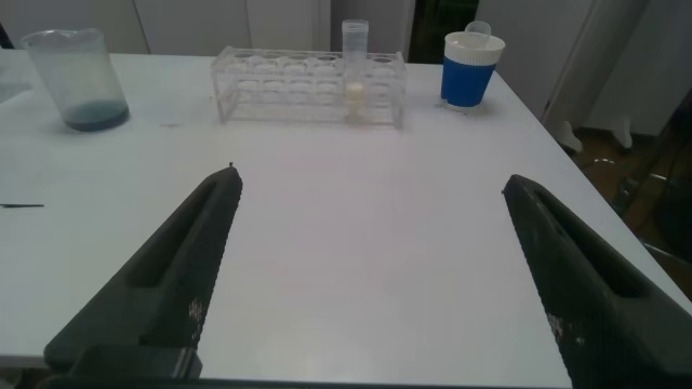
What depth does the camera see the point at <167, 23> at, in metres? 1.27 metres
Range to the point at <551, 297>, in metres? 0.09 metres
Depth of the point at <55, 148> from the viewer, in metres? 0.40 metres
Give me the depth of the point at <590, 151>. Answer in metres. 1.68 metres
how far is it the point at <608, 126> to the point at <55, 148>
Answer in metres. 2.21 metres
Please report the distance between the lens and the point at <608, 126>. Answer in metres. 1.79 metres
Could you tell me how far apart the point at <651, 228> and the point at <167, 23> really are, in metres? 1.94 metres
